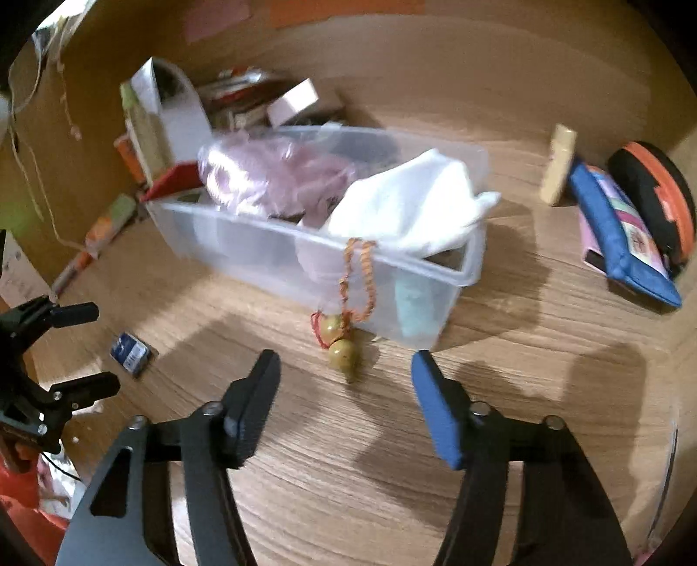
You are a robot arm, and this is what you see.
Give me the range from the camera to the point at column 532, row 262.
7.6 inches

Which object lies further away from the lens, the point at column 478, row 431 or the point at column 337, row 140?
the point at column 337, row 140

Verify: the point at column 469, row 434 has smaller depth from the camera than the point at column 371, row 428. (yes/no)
yes

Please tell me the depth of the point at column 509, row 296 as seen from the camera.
6.9 inches

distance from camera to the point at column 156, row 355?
6.7 inches

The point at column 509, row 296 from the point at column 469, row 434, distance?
5.8 inches

